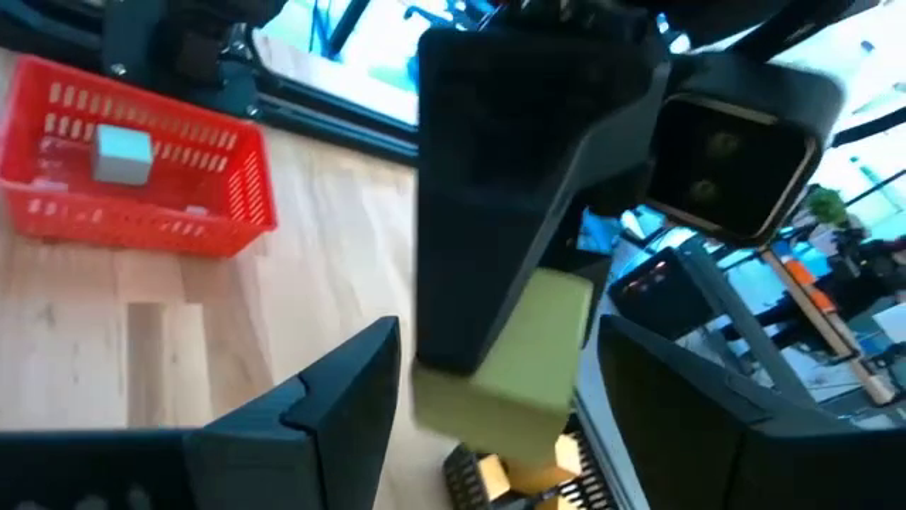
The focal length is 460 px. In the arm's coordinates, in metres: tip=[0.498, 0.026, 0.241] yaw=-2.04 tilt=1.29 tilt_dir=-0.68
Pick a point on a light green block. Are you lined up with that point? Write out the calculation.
Light green block: pixel (501, 408)
Going straight down, the gripper lands at: (506, 335)
Offset right in the image ≈ 0.001 m
Offset up in the image ≈ -0.016 m
Image right, in the arm's axes = (cos(yaw), sin(yaw)) = (cos(-2.04), sin(-2.04)) = (-0.452, -0.892)
Image up, in the arm's axes = (-sin(yaw), cos(yaw)) = (0.892, -0.452)
Move = offset right * image right + offset up * image up = 0.001 * (-0.452, -0.892) + (-0.016) * (0.892, -0.452) = (-0.015, 0.006) m
Target = tip + move = (0.498, 0.026) + (-0.015, 0.006) = (0.483, 0.032) m
Length of the move = sqrt((-0.015)^2 + 0.006^2) = 0.016 m
Lined up (within 0.02 m)? 0.016 < 0.02, so yes
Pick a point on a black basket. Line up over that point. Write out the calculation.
Black basket: pixel (463, 465)
Going straight down, the gripper lands at: (506, 335)
Offset right in the image ≈ 0.149 m (measured parallel to the ground, though from here the point appears left of the landing spot)
Offset up in the image ≈ 0.091 m (measured parallel to the ground, though from here the point appears below the landing spot)
Image right, in the arm's axes = (cos(yaw), sin(yaw)) = (cos(-2.04), sin(-2.04)) = (-0.452, -0.892)
Image up, in the arm's axes = (-sin(yaw), cos(yaw)) = (0.892, -0.452)
Move = offset right * image right + offset up * image up = 0.149 * (-0.452, -0.892) + 0.091 * (0.892, -0.452) = (0.014, -0.174) m
Target = tip + move = (0.498, 0.026) + (0.014, -0.174) = (0.512, -0.148) m
Length of the move = sqrt(0.014^2 + (-0.174)^2) = 0.175 m
Lined up to begin with (within 0.02 m)? 0.175 >= 0.02, so no
